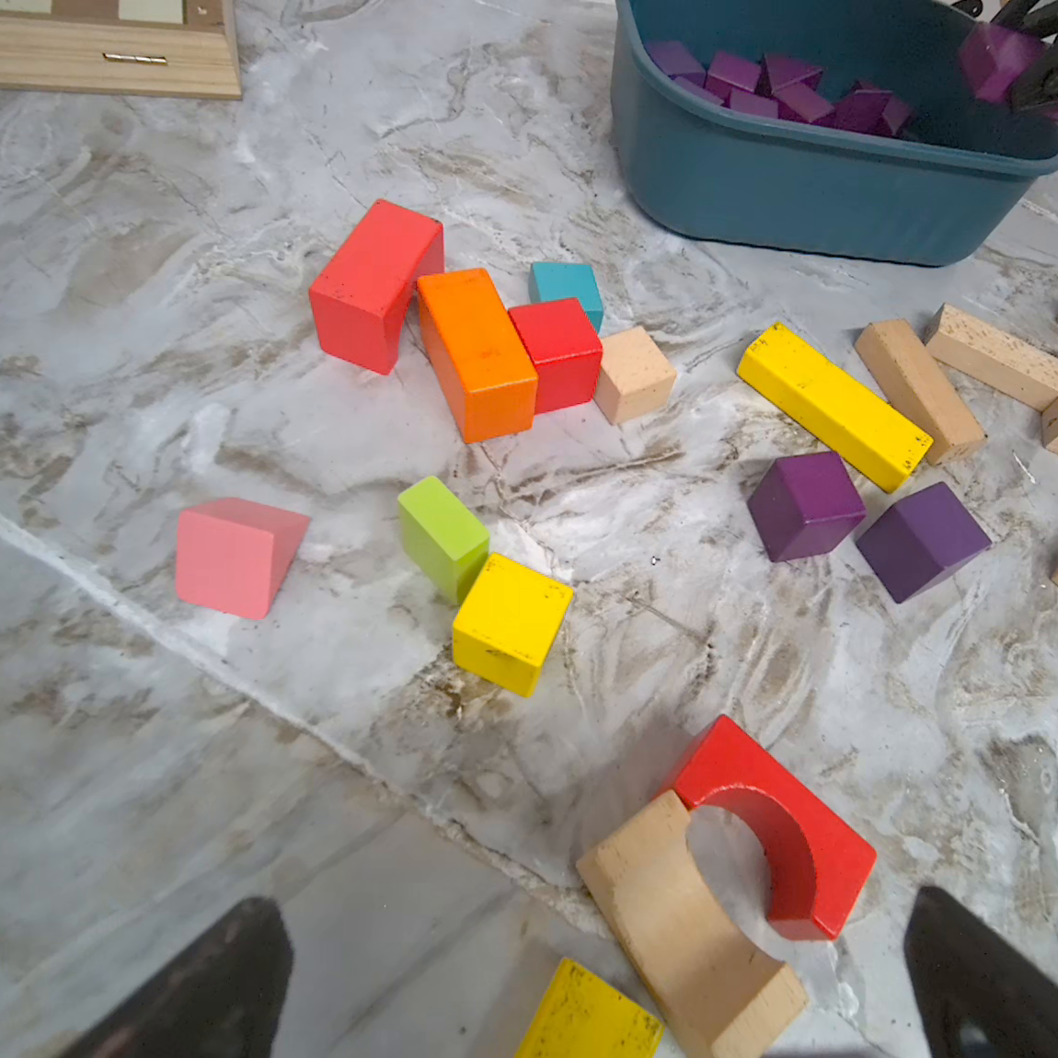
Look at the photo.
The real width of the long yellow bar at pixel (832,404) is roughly 0.031 m.
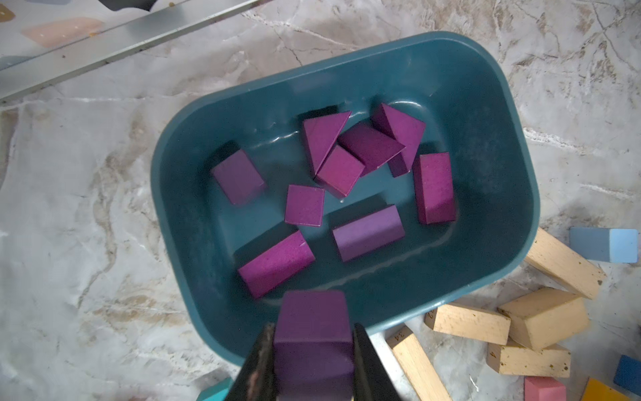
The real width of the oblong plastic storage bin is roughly 0.164 m.
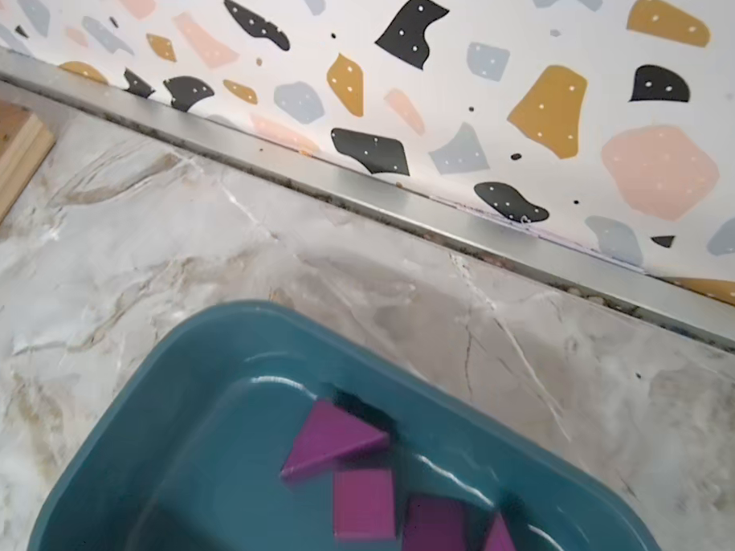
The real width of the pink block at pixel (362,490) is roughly 0.028 m.
